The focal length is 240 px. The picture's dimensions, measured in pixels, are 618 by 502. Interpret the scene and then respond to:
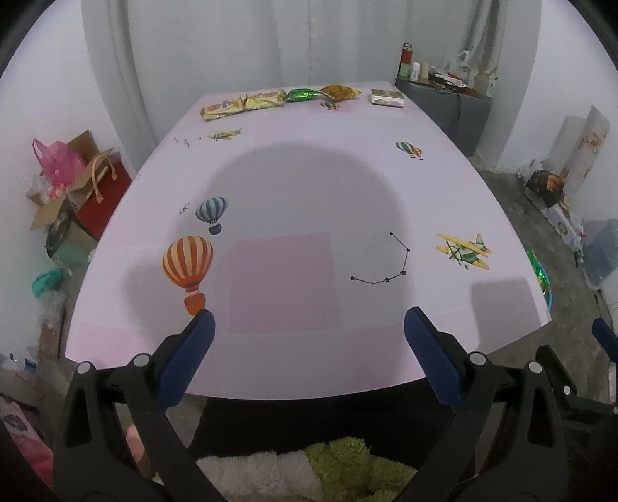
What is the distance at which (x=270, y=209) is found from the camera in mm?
255

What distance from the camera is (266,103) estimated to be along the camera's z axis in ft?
1.42

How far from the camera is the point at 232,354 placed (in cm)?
16.4

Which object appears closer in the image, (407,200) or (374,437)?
(374,437)

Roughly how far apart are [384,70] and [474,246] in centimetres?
104.5

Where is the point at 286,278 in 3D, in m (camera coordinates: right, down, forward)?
(-0.020, 0.027, 0.204)

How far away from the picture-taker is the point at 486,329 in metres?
0.16

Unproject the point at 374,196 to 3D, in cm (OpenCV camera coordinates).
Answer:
(7.4, -5.7, 26.2)

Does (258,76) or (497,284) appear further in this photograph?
(258,76)

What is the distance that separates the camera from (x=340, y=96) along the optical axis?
0.43 metres

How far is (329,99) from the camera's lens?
0.46 meters

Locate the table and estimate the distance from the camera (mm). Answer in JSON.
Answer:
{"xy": [309, 174], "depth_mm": 289}

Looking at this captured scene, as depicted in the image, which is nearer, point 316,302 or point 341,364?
point 341,364

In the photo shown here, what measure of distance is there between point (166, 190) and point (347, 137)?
0.938 feet

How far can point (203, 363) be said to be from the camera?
158mm

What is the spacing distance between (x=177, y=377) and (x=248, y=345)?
0.11 meters

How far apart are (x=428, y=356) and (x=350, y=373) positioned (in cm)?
9.0

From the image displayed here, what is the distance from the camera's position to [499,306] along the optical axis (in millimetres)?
172
